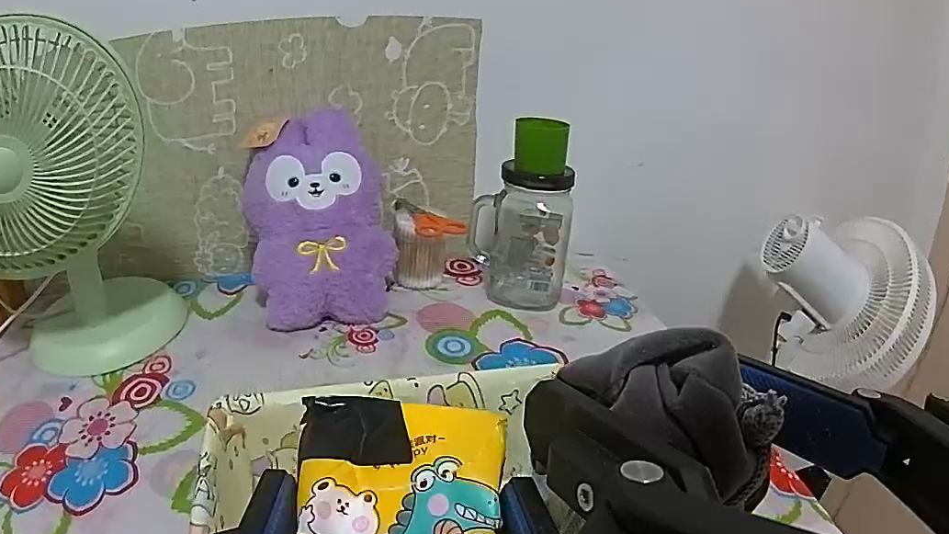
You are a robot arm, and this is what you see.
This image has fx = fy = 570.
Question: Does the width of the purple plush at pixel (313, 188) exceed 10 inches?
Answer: No

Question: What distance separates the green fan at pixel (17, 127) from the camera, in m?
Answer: 0.312 metres from the camera.

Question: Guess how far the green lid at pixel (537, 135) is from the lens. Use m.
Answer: I'd estimate 0.480 metres.

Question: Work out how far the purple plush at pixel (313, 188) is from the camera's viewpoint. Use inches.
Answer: Around 20.1 inches.

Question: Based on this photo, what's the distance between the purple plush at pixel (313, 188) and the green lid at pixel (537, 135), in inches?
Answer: It comes to 8.4 inches.

